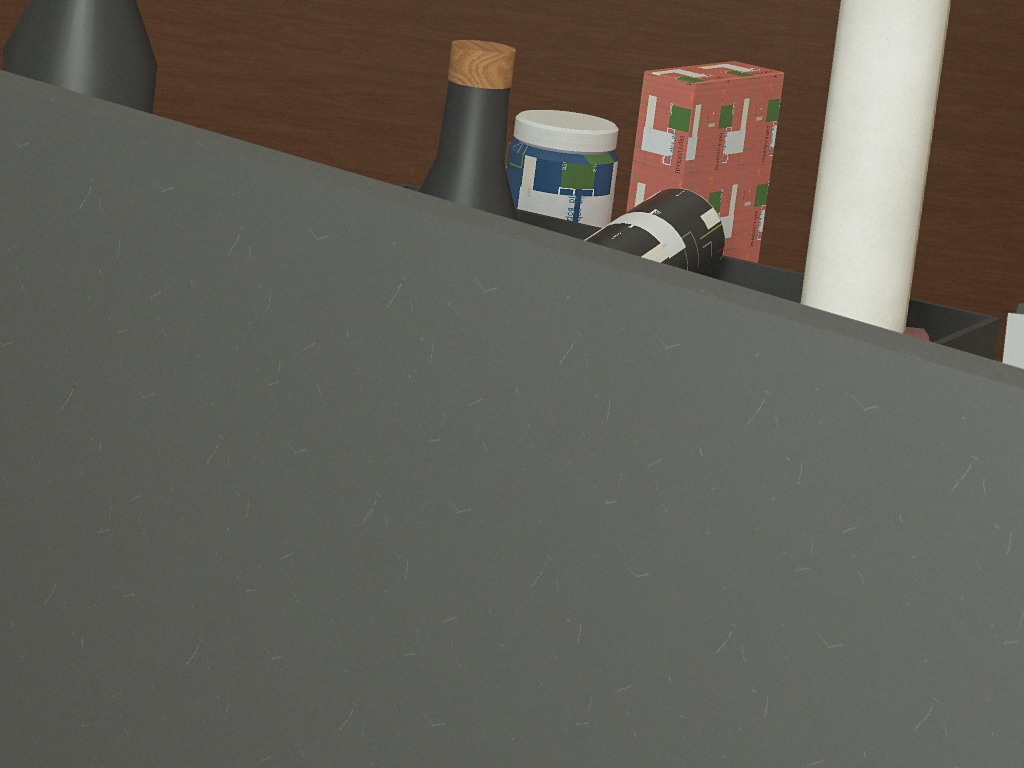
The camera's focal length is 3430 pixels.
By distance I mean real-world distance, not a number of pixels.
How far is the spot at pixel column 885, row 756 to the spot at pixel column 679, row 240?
0.91 metres
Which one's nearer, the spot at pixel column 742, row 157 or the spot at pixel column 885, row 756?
the spot at pixel column 885, row 756
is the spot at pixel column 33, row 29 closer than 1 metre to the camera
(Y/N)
N
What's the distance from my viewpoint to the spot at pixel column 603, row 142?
2.07 metres
